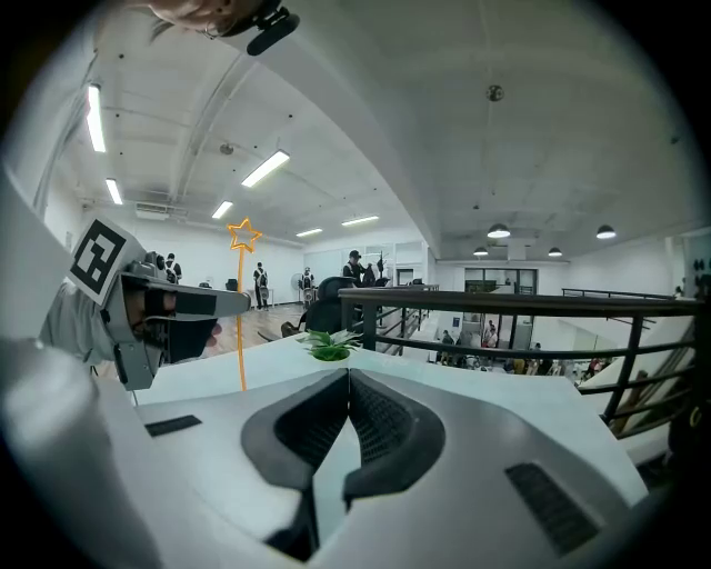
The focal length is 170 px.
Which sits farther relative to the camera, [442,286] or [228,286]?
[442,286]

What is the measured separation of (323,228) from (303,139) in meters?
3.42

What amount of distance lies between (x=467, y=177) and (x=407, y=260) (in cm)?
279.4

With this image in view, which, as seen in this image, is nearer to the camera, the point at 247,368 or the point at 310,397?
the point at 310,397

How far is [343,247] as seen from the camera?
17.902 feet

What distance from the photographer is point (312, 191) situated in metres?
3.99

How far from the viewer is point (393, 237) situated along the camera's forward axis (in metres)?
4.94

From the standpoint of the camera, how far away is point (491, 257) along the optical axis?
487.2cm

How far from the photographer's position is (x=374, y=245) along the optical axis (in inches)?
200.76

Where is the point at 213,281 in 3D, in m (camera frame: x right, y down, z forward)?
(-4.416, -0.200, 4.379)

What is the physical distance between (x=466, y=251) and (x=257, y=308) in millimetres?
7405

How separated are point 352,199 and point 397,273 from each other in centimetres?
256.9

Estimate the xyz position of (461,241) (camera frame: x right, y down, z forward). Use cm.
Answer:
(374.5, -161.1, 512.6)

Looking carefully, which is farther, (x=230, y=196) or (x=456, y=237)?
(x=456, y=237)

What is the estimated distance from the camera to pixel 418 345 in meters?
0.70

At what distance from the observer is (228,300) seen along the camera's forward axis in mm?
144

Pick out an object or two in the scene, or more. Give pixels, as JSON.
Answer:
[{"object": "star stick", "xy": [240, 323]}]

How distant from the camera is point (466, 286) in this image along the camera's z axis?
5584mm
